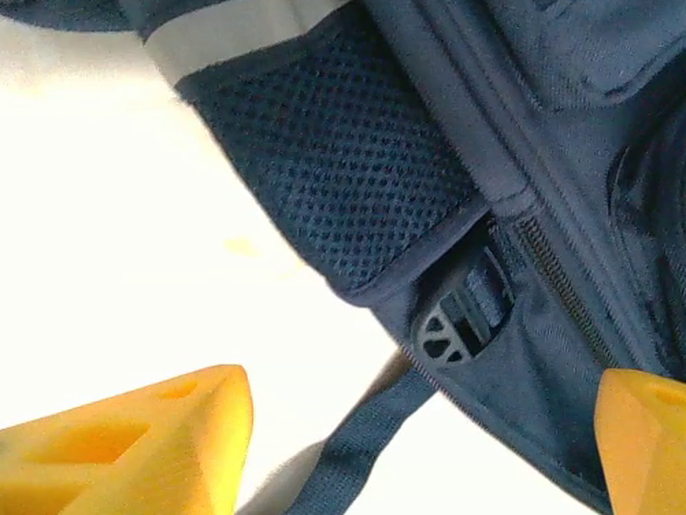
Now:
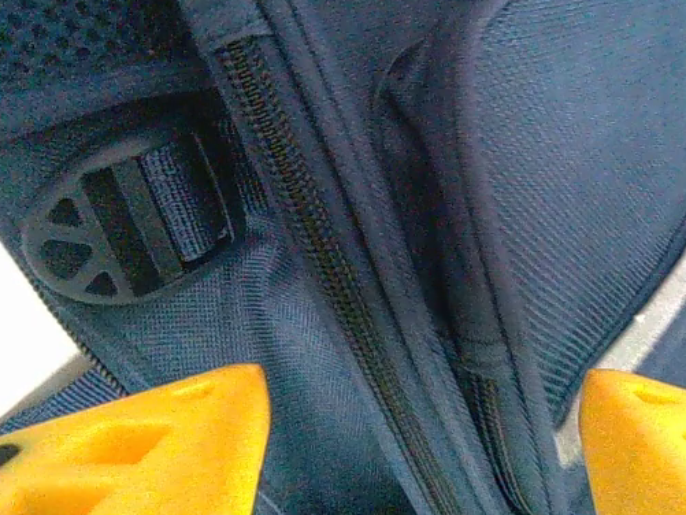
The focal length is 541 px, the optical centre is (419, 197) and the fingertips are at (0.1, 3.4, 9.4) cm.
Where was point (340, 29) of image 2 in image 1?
[580, 159]
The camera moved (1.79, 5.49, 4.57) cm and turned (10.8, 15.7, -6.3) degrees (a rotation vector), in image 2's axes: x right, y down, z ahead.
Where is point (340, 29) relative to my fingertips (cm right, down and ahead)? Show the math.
Match in image 1: (580, 159)
Lens distortion: small
With the camera's turn undone = (580, 159) rotated by (-10.8, -15.7, 6.3) degrees = (425, 271)
Disparity in y = 271 − 29 = 242 px
Pixels from centre = 271 − 197 = 74 px
Depth = (focal length × move down − pixels from centre × move ahead) ÷ disparity = (541 × 5.49 − 74 × 4.57) ÷ 242 = (2970.09 − 338.18) ÷ 242 = 2631.91 ÷ 242 = 10.9 cm
Right of the camera = (x − centre x) × depth ÷ focal length = (340 − 419) × 10.9 ÷ 541 = -1.6 cm
Down from the camera = (y − centre y) × depth ÷ focal length = (29 − 197) × 10.9 ÷ 541 = -3.4 cm
From the fingertips = (right, down, depth) − fingertips = (-1.6, -3.4, 10.9) − (0.1, 3.4, 9.4) = (-1.7, -6.8, 1.5) cm
If I closed now, would that point be between the fingertips? no
